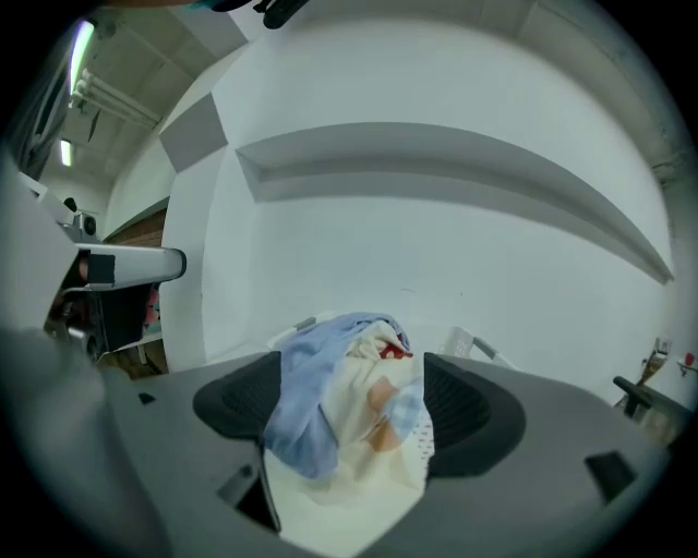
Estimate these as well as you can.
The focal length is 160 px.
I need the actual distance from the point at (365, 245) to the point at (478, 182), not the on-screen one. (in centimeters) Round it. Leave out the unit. 44
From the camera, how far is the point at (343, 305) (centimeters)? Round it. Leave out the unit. 50
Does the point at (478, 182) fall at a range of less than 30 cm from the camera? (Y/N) N
